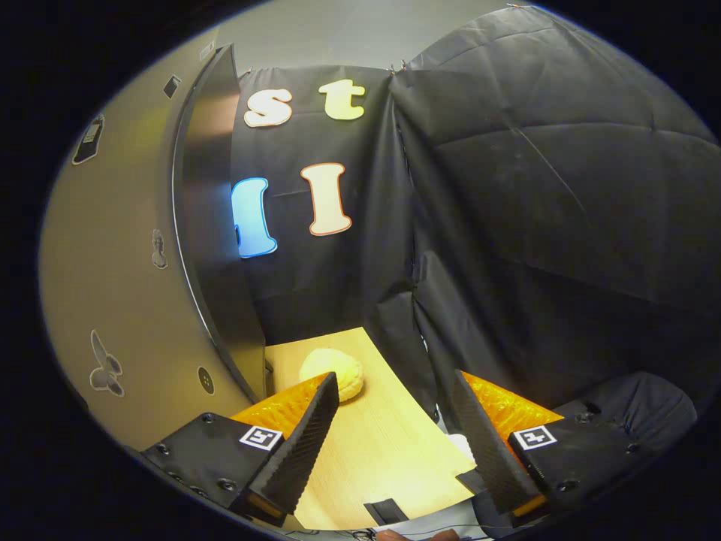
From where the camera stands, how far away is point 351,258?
3.070ft

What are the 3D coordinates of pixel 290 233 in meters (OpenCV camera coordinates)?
(-0.249, -0.147, 0.812)

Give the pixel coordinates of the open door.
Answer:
(139,300)

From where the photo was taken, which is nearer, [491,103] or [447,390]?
[491,103]

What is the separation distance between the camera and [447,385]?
84.2 centimetres

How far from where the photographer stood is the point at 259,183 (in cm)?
69.9

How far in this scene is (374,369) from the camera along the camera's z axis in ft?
2.093

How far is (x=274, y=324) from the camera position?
843 mm

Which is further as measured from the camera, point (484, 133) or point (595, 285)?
point (484, 133)

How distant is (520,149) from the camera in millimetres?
370

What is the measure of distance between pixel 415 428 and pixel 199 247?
0.579 meters

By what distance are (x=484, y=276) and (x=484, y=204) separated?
9.02 inches

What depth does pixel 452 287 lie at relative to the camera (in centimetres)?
77.5

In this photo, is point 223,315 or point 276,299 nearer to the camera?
point 223,315

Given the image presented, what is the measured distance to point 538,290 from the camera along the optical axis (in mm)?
441

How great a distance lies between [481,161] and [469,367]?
2.398 ft

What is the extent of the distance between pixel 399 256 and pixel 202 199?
2.359 ft

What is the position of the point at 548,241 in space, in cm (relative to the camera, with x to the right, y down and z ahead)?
(38.4, -7.2, 38.2)
